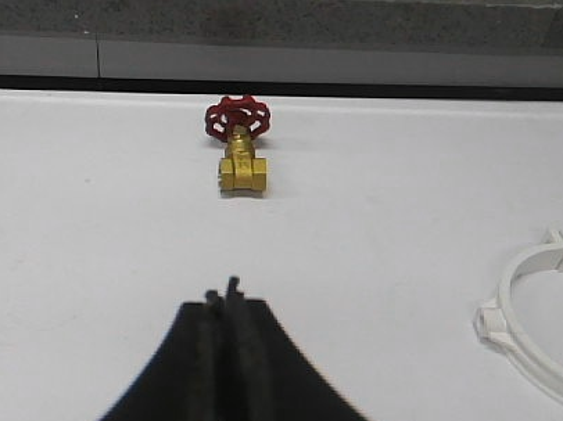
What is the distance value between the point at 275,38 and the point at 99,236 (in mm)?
232

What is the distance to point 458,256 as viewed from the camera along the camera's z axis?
0.488 meters

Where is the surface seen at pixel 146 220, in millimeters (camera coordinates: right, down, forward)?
(-95, 7, 474)

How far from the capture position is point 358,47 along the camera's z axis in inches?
23.14

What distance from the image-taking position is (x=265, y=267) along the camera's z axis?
45.6 centimetres

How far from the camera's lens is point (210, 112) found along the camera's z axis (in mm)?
529

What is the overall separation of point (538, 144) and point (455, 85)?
8.9cm

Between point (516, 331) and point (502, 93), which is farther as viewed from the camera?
point (502, 93)

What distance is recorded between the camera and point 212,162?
0.531 m

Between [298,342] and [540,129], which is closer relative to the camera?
[298,342]

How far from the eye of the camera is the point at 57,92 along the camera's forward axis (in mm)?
575

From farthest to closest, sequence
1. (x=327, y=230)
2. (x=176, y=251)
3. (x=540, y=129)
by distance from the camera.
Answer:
1. (x=540, y=129)
2. (x=327, y=230)
3. (x=176, y=251)

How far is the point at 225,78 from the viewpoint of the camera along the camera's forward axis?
1.967ft

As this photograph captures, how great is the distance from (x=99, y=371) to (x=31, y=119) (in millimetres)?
253

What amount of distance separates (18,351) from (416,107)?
400 mm

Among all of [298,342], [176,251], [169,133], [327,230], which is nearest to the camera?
[298,342]

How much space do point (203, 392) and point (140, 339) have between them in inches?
12.80

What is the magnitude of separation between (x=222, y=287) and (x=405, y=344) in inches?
4.65

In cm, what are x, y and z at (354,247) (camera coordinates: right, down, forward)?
(5.0, 2.5, 48.2)

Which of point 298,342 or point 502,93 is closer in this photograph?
point 298,342

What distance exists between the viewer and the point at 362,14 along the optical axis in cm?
56.1

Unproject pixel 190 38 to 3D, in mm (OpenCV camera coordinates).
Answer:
(-76, -145, 563)

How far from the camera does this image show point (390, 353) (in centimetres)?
41.9
